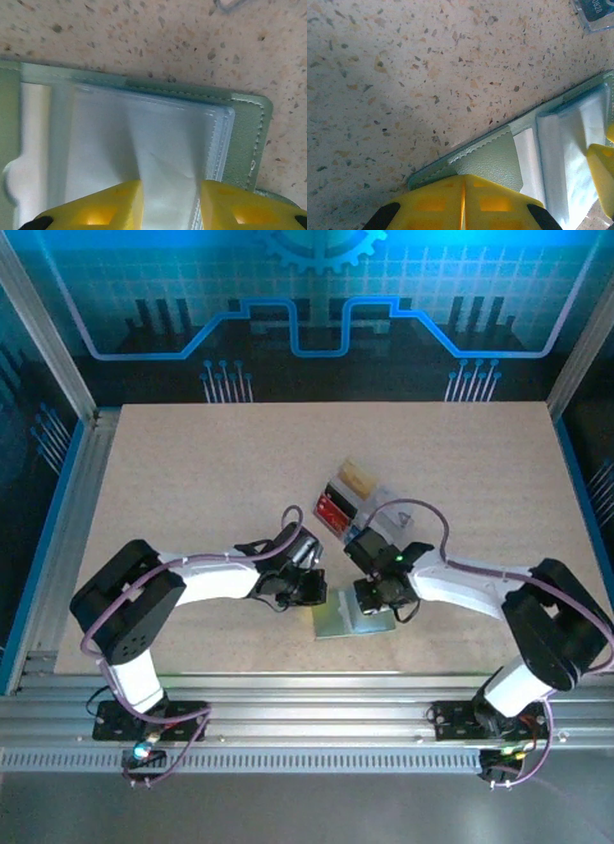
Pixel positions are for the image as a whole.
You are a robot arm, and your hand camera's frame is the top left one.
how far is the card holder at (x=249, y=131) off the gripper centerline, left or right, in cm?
Right 3.3 cm.

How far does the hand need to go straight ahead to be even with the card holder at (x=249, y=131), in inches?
0.6 in.

